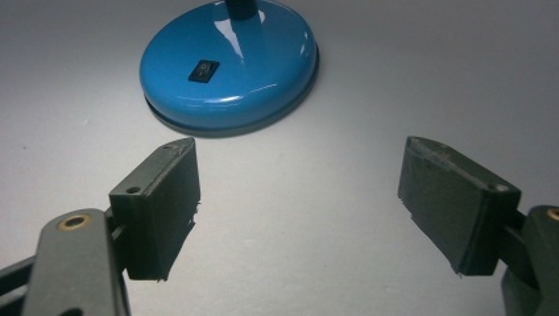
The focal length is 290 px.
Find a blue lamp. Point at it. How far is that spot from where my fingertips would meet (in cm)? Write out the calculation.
Where the fingertips would meet: at (301, 179), depth ≈ 11.2 cm
Blue lamp: at (230, 63), depth ≈ 20.3 cm
Forward = object depth − fingertip depth = 20.3 − 11.2 = 9.1 cm
Right of the fingertips ≈ -4.3 cm
Down from the fingertips ≈ -7.6 cm
Total distance = √(forward² + right² + down²) = √(9.1² + (-4.3)² + (-7.6)²) = 12.6 cm
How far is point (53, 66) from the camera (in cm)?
26.4
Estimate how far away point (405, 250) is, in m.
0.145
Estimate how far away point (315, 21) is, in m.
0.262
